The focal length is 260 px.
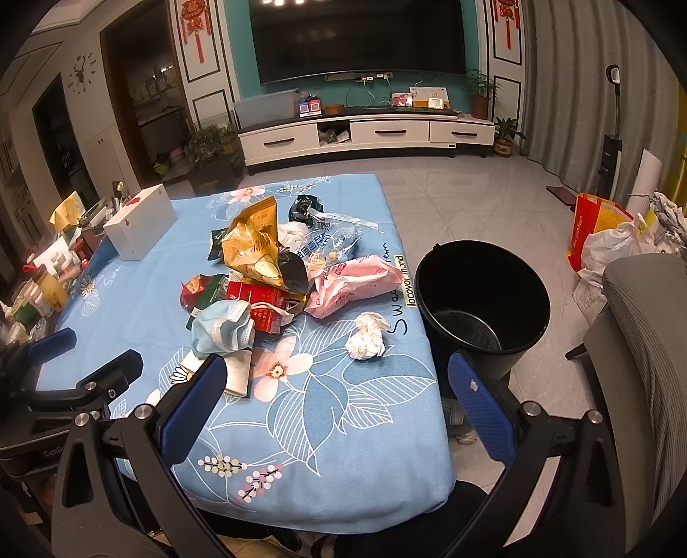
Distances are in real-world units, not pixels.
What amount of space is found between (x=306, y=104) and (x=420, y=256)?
1452 mm

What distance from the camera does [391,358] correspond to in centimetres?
29.4

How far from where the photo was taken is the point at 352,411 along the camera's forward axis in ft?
0.835

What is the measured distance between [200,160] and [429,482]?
93.83 inches

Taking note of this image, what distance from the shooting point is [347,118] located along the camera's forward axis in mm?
1654

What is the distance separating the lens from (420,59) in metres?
1.468

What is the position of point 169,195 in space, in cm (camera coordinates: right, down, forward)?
(-160.8, -78.4, 203.2)

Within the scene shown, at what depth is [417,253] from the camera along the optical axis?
41.87 inches

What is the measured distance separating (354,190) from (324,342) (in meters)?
0.405

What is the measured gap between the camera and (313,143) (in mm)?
1776

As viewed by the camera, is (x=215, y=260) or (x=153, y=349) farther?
(x=215, y=260)

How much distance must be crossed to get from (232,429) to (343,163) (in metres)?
1.939

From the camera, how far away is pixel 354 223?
38.3 cm

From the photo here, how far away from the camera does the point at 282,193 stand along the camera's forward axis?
632mm

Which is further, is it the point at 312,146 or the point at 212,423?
the point at 312,146

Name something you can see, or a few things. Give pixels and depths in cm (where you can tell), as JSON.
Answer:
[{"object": "grey chair", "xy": [644, 343]}, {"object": "black bin", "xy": [480, 300], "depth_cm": 46.3}, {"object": "tissue", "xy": [365, 337], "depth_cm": 28.8}]

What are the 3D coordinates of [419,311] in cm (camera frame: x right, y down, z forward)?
(10.5, 4.3, 34.0)
